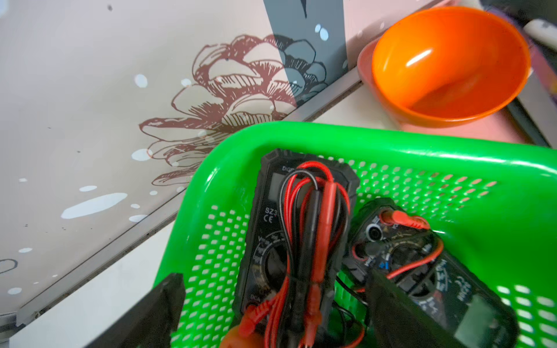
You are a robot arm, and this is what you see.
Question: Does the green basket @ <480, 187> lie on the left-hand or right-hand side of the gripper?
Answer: right

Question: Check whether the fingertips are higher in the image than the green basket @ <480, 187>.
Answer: no

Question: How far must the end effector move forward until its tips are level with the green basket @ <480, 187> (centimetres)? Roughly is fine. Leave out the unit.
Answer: 4

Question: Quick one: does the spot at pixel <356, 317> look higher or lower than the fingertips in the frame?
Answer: lower

